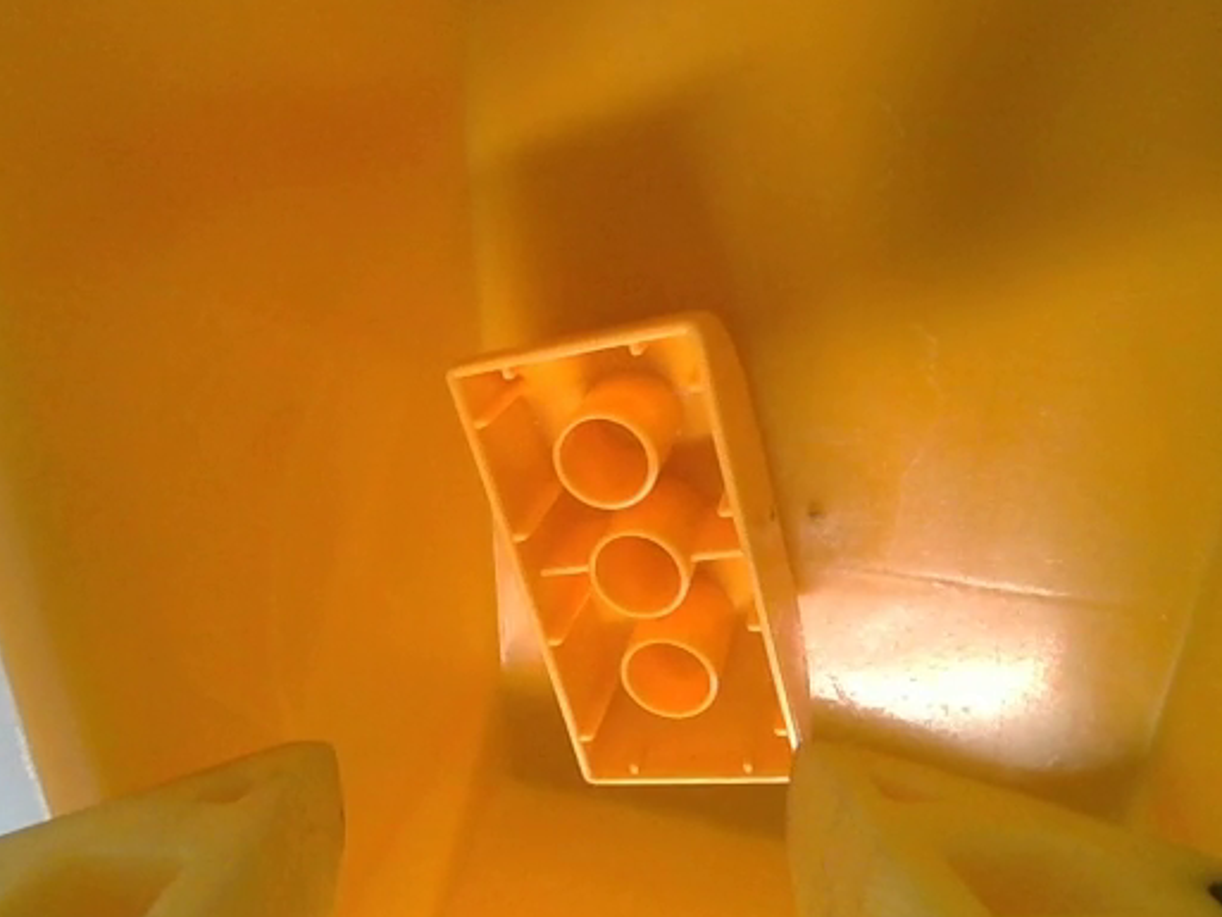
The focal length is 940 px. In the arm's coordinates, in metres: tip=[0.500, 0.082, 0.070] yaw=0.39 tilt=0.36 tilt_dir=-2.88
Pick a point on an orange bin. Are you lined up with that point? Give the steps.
Orange bin: at (232, 144)
Spot straight below the gripper: (646, 622)
Offset right in the image ≈ -0.035 m
Offset up in the image ≈ 0.061 m
Image right, in the arm's axes = (cos(yaw), sin(yaw)) = (cos(0.39), sin(0.39)) = (0.925, 0.380)
Image up, in the arm's axes = (-sin(yaw), cos(yaw)) = (-0.380, 0.925)
Move = offset right × image right + offset up × image up = -0.035 × (0.925, 0.380) + 0.061 × (-0.380, 0.925) = (-0.056, 0.043) m
Goal = tip + move = (0.500, 0.082) + (-0.056, 0.043) = (0.444, 0.125) m
Distance to move = √((-0.056)² + 0.043²) = 0.071 m
Lined up (within 0.02 m)? 0.071 ≥ 0.02, so no
